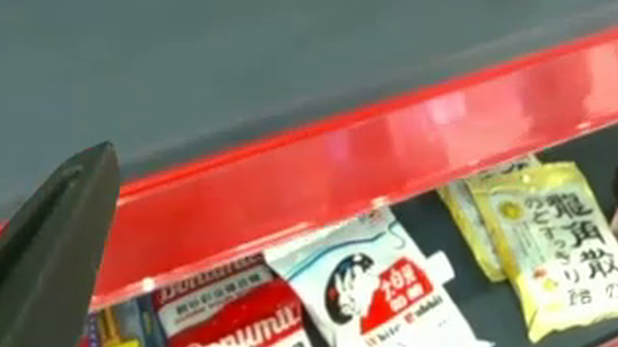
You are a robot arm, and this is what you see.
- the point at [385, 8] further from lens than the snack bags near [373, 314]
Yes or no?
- No
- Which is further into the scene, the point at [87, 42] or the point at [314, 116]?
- My answer is the point at [87, 42].
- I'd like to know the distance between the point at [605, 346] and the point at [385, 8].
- Approximately 477 mm.
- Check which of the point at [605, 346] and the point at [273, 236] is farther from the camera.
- The more distant is the point at [605, 346].
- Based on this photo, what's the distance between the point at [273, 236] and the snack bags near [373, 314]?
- The distance is about 369 mm.
